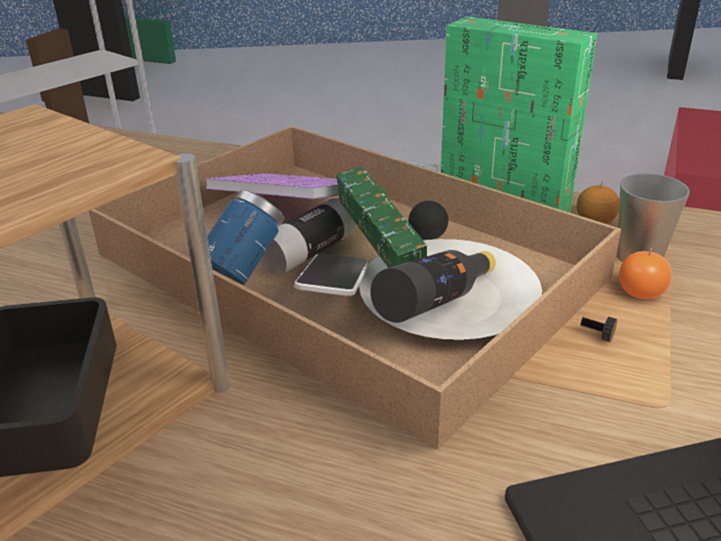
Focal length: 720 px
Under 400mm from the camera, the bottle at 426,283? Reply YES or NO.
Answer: NO
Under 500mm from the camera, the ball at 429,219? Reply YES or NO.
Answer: NO
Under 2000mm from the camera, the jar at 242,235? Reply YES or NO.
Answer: YES
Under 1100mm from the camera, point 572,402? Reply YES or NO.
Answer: YES
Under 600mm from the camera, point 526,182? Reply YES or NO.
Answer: NO
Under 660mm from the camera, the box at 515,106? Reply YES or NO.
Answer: NO
